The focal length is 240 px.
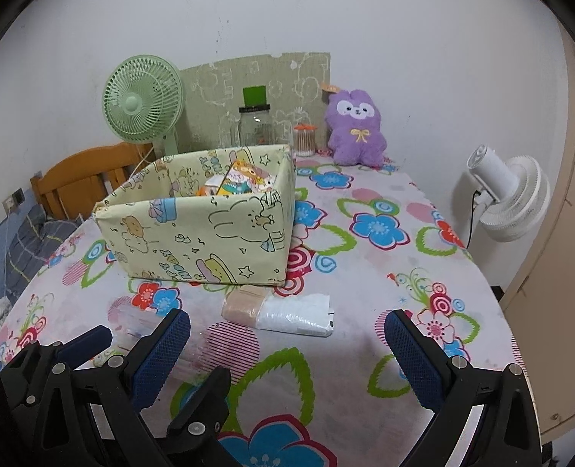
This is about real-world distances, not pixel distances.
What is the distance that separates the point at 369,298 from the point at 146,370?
7.47 inches

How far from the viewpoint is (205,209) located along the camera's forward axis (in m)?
0.17

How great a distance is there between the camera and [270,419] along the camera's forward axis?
0.395ft

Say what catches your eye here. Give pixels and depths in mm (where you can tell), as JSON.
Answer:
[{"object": "small orange-lidded jar", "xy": [304, 140], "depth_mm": 544}, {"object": "purple plush rabbit", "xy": [355, 126], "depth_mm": 471}, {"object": "white plastic wrapper", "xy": [277, 313], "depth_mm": 178}, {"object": "green desk fan", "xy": [143, 101], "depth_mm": 364}, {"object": "white fan", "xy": [512, 200]}, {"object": "pale yellow cartoon-print fabric box", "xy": [208, 230], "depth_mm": 184}]

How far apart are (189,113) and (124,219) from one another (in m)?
0.56

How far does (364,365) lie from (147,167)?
336 millimetres

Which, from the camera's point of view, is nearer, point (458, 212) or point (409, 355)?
point (409, 355)

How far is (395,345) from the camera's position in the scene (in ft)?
0.30

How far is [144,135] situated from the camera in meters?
0.43

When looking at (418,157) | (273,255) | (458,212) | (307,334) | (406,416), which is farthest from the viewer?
(458,212)

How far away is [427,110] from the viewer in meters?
0.52

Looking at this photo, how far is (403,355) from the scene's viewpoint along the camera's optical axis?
82mm

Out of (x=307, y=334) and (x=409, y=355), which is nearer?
(x=409, y=355)

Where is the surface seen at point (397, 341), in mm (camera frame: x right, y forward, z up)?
(51, 92, -50)

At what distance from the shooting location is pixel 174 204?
170mm

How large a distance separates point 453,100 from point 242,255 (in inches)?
28.92

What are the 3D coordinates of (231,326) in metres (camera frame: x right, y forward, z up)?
(-0.048, 0.186, -0.080)

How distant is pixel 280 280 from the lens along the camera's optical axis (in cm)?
21.2
